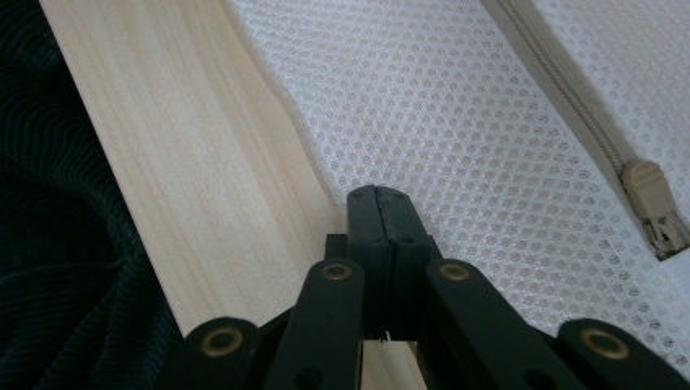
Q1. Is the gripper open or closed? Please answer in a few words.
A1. The gripper is closed.

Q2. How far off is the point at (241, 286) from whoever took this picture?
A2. 11.3 centimeters

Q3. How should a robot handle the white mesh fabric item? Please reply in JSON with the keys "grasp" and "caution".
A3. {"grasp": "Pinch a loose fold or edge of the fabric gently between the fingertips.", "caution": "Lift slowly and avoid snagging the mesh holes, which could tear the fabric."}

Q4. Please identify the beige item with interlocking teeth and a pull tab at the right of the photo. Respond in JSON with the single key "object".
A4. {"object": "zipper"}

